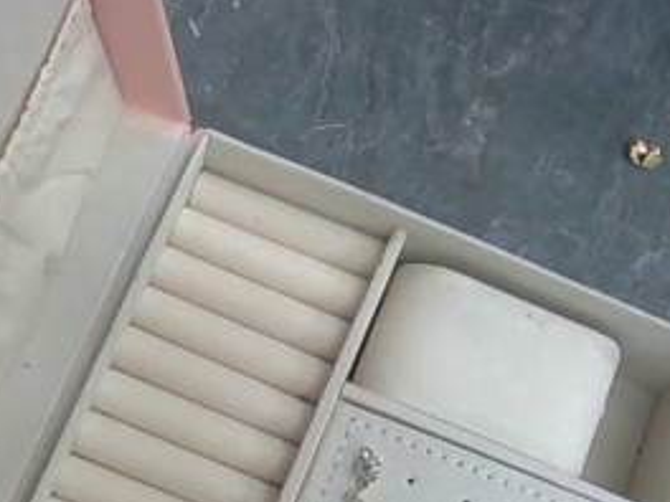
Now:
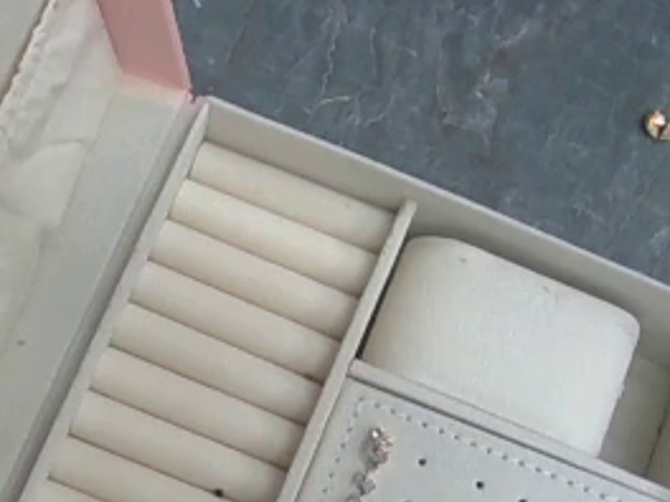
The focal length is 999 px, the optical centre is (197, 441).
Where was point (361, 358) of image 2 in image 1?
[353, 381]
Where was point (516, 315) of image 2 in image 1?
[501, 340]
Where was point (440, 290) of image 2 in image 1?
[428, 316]
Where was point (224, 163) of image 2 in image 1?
[221, 191]
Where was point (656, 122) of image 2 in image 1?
[638, 151]
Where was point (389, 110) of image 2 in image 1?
[381, 137]
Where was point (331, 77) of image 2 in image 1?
[325, 105]
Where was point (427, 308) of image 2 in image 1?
[416, 332]
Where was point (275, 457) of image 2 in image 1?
[269, 475]
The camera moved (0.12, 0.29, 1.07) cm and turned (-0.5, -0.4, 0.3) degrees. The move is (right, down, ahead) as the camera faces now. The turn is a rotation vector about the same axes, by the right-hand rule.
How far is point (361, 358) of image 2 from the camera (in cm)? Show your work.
In image 1: (353, 381)
Lens distortion: small
With the camera's turn undone = (353, 381) rotated by (0.5, 0.4, -0.3) degrees = (360, 371)
Disparity in y = 371 - 358 = 13 px
Pixels from centre = 371 - 441 = -70 px
Depth = (focal length * move down - pixels from centre * move ahead) / disparity = (999 * 0.29 - (-70) * 1.07) / 13 = (289.71 - (-74.9)) / 13 = 364.61 / 13 = 28.0 cm
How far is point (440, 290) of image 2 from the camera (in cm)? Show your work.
In image 1: (428, 316)
Lens distortion: small
With the camera's turn undone = (428, 316) rotated by (0.5, 0.4, -0.3) degrees = (435, 306)
Disparity in y = 306 - 290 = 16 px
Pixels from centre = 306 - 441 = -135 px
Depth = (focal length * move down - pixels from centre * move ahead) / disparity = (999 * 0.29 - (-135) * 1.07) / 16 = (289.71 - (-144.45)) / 16 = 434.16 / 16 = 27.1 cm
